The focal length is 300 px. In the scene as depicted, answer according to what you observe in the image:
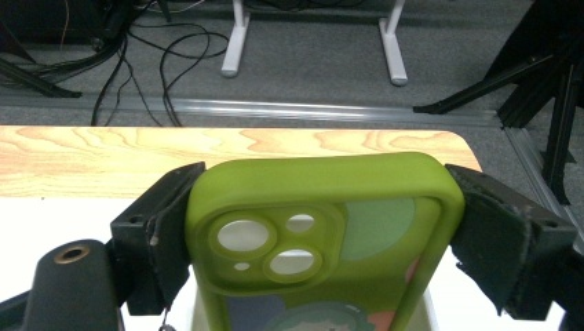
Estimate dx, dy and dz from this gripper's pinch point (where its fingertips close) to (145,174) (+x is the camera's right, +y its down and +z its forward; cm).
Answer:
(-15.0, 0.3, 17.6)

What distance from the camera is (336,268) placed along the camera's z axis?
0.279 ft

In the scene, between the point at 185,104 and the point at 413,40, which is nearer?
the point at 185,104

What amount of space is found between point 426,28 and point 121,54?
1.539m

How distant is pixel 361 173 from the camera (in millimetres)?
74

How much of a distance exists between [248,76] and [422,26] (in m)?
0.996

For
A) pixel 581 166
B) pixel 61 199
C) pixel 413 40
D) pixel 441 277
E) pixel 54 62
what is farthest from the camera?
pixel 413 40

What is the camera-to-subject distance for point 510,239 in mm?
67

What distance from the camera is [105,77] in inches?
50.58

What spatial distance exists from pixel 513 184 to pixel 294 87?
3.007 ft

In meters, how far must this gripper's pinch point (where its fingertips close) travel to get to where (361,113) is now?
1.177

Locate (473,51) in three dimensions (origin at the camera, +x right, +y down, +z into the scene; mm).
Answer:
(916, -569, 1498)

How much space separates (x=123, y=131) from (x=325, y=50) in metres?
1.304

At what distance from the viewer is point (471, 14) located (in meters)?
1.687

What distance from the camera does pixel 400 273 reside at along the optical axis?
0.293ft

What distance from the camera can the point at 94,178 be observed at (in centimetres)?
28.5

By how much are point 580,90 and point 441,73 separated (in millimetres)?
509

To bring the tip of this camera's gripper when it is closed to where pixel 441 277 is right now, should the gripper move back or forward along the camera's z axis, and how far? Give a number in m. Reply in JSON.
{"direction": "forward", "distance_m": 0.109}

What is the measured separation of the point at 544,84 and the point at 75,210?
1.348 metres

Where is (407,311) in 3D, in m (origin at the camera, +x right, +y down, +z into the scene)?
(0.038, 0.048, 0.097)

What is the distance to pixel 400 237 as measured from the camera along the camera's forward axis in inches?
3.21

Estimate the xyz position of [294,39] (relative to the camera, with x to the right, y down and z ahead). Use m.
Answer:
(0.013, -0.628, 1.498)

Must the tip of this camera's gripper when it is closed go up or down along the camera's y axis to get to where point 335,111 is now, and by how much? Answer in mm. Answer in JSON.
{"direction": "up", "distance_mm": 228}

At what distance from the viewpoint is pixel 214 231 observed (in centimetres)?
7.3

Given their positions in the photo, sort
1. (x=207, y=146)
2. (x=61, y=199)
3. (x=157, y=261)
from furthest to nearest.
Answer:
(x=207, y=146) → (x=61, y=199) → (x=157, y=261)

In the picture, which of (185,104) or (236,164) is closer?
(236,164)

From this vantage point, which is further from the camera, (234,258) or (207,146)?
(207,146)
